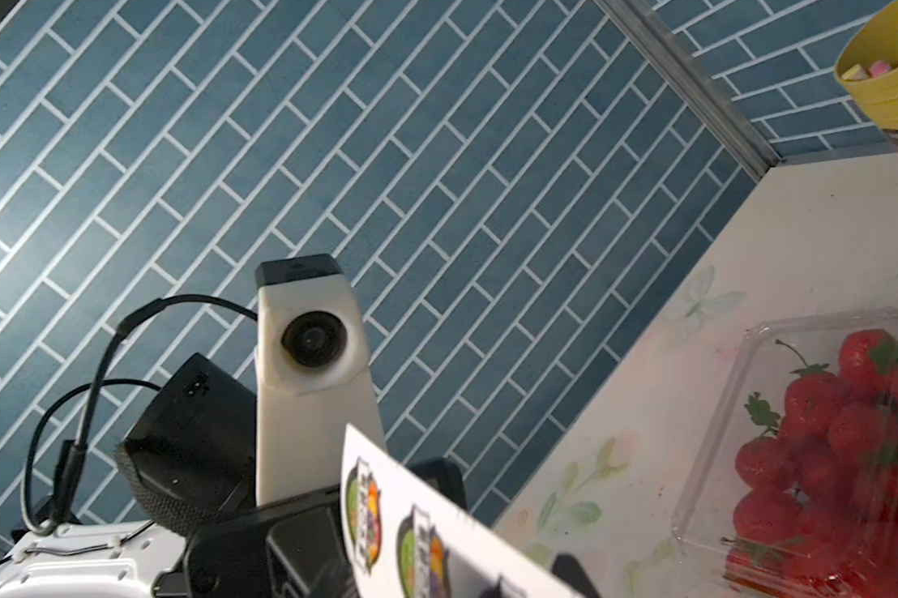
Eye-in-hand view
- the strawberry box @ column 831, row 496 distance from viewpoint: 351 millimeters
- the strawberry box @ column 831, row 496 L/R: right
